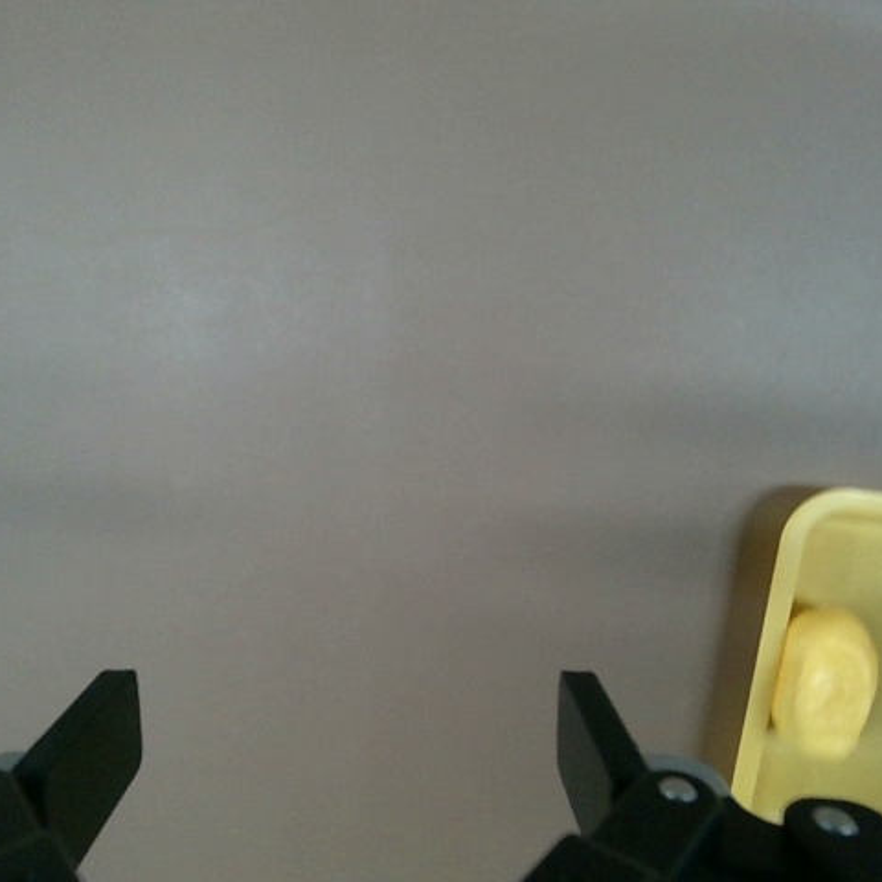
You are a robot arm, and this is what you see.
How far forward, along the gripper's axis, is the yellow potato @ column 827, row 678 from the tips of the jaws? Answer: Around 250 mm to go.
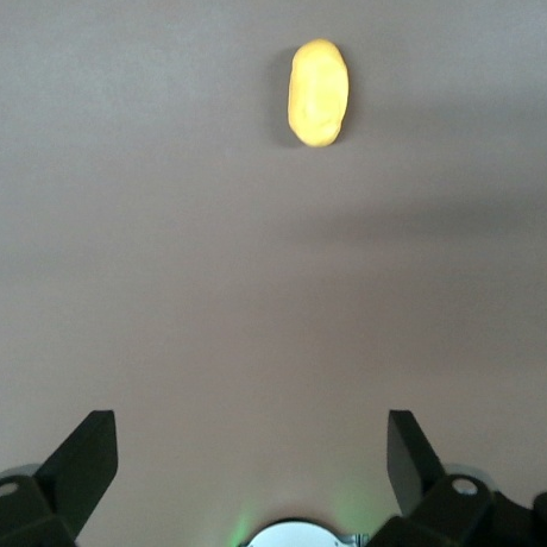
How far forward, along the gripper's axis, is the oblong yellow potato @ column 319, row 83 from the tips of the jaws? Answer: Around 238 mm to go.
